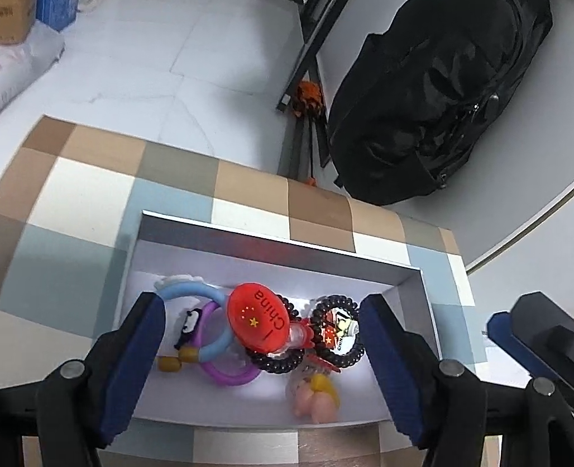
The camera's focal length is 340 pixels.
Give a pixel on a grey box, and its distance along the optical axis in centimeters. Format: JSON

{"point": [171, 250], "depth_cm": 18.5}

Camera-to-checkered tablecloth near (65, 214) range? I need it in centimeters. Format: JSON

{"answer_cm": 19.6}

I want the depth gap: how far behind the yellow-and-pink trinket near (316, 399) is the spot at pixel (304, 239)? I need it in centimeters. Format: JSON

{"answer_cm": 9.7}

